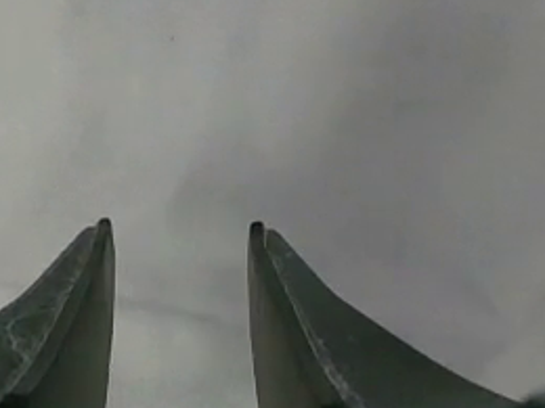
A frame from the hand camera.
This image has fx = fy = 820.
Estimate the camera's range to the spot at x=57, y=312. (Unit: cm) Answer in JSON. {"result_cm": 10.1}
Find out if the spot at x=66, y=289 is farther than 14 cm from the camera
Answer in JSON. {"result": false}
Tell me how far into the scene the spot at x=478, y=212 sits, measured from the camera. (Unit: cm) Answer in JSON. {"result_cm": 18.2}
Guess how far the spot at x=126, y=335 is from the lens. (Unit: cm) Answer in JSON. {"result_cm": 19.1}
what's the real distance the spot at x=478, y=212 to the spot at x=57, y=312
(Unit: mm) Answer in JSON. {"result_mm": 108}
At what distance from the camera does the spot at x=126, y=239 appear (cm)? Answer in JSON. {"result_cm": 18.5}
